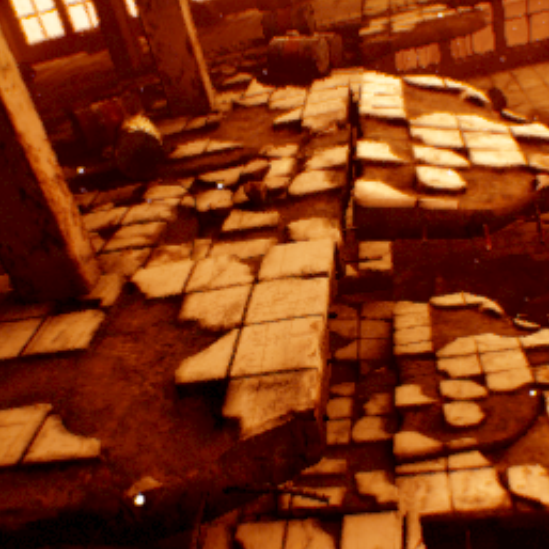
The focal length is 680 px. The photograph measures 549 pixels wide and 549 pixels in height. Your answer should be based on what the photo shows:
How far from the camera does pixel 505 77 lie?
709 inches

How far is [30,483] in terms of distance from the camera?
12.1 ft

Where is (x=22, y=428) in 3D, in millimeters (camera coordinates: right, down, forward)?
(-1517, 934, 4066)

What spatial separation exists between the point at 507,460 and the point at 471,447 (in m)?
0.39

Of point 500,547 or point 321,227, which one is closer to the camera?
point 321,227

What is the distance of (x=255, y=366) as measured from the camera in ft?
13.2

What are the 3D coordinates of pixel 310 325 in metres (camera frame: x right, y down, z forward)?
(0.23, 0.33, 4.27)

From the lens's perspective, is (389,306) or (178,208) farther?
(389,306)

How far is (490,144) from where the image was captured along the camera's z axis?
720 cm

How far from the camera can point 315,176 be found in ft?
21.9

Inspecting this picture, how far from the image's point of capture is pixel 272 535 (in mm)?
6823

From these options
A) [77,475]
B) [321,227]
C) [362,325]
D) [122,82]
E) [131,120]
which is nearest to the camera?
[77,475]

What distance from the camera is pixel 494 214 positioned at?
19.8 feet

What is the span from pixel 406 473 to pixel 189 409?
3.92 meters

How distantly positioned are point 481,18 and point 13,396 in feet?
33.2

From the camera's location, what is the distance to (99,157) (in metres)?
9.38

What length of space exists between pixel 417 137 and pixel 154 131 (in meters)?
2.95

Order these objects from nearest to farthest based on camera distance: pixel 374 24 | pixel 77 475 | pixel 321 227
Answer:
1. pixel 77 475
2. pixel 321 227
3. pixel 374 24

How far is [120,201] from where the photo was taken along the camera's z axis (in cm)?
746

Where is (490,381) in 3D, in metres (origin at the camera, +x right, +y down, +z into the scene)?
(2.64, 1.33, 8.30)

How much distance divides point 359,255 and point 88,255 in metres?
6.69

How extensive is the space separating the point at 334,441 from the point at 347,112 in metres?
3.93

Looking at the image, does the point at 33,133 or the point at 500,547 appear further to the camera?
the point at 500,547
